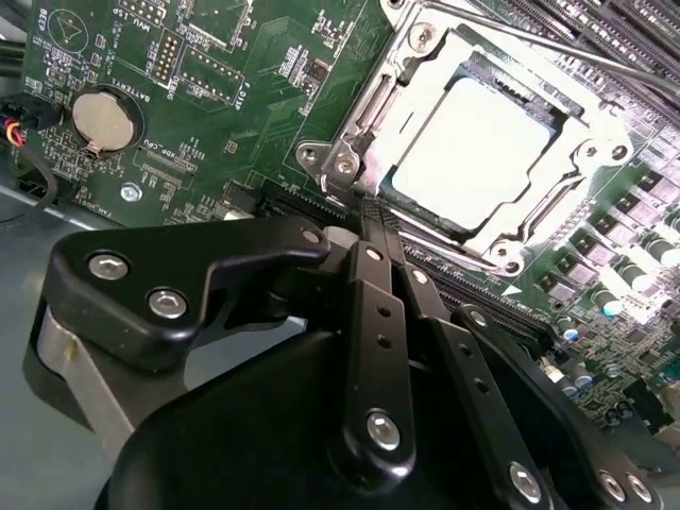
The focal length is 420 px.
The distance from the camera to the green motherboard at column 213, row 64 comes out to 14 cm.
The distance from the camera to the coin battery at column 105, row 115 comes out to 14 cm.
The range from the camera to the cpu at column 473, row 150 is 14 cm.
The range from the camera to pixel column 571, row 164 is 15 cm.
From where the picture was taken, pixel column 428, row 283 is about 12 cm away.
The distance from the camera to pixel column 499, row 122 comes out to 13 cm.
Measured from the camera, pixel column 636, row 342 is 19 cm away.
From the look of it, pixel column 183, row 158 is 15 cm from the camera.
